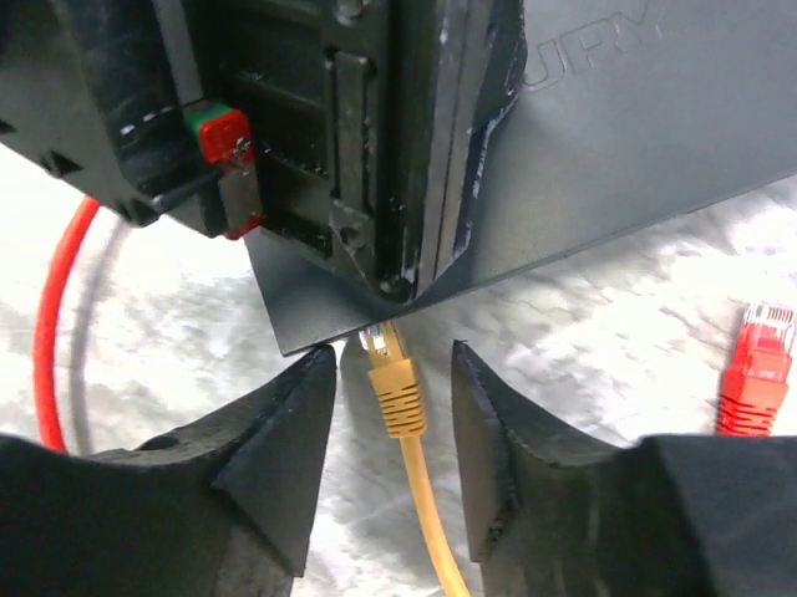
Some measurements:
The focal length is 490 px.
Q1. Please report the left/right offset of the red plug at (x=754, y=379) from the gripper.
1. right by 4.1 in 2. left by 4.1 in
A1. 1.

